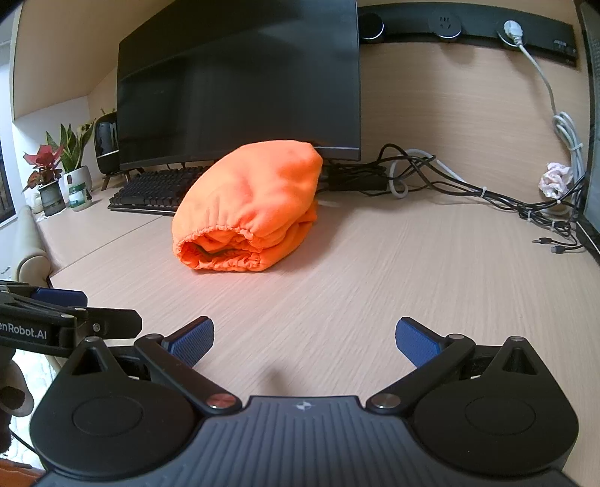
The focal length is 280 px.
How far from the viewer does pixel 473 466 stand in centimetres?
4.2

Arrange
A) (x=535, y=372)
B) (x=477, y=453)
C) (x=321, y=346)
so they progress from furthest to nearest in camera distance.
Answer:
(x=321, y=346)
(x=535, y=372)
(x=477, y=453)

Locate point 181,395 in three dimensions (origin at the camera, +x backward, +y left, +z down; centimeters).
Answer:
(-6.3, 3.5, 3.1)

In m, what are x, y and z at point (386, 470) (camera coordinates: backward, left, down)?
(-0.044, -0.011, 0.036)

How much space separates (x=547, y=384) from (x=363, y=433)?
0.179 feet

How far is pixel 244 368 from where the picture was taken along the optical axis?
0.200 m

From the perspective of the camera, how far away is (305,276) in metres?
0.323

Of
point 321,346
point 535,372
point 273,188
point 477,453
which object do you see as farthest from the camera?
point 273,188

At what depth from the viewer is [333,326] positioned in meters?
0.245

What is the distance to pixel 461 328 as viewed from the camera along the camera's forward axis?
23.7 centimetres

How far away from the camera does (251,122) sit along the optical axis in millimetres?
444

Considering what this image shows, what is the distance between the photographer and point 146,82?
500mm

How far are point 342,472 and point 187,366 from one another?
0.056m

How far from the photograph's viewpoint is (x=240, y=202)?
29.4 cm

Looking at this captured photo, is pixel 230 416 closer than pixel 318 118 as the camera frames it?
Yes

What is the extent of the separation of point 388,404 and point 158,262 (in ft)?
1.236

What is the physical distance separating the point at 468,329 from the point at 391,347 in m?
0.076

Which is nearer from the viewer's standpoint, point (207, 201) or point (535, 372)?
point (535, 372)

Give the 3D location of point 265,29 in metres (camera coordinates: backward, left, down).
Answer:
(-0.374, 0.098, -0.400)

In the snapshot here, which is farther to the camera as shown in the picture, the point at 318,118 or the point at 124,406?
the point at 318,118

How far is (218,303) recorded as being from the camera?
27.2cm

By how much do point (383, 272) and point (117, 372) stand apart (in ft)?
0.954

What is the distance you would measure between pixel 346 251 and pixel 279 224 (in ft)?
0.351
